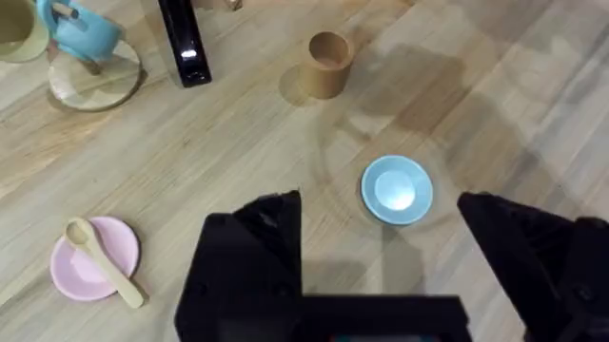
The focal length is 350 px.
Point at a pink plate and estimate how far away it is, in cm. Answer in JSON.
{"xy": [79, 279], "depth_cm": 32.8}
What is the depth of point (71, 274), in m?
0.328
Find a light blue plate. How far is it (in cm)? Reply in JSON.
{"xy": [396, 181], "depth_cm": 38.9}
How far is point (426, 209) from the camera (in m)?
0.373
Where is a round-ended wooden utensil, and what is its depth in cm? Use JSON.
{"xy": [81, 236], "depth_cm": 33.3}
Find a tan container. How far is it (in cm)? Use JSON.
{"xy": [330, 50], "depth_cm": 40.6}
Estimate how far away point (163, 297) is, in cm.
33.4
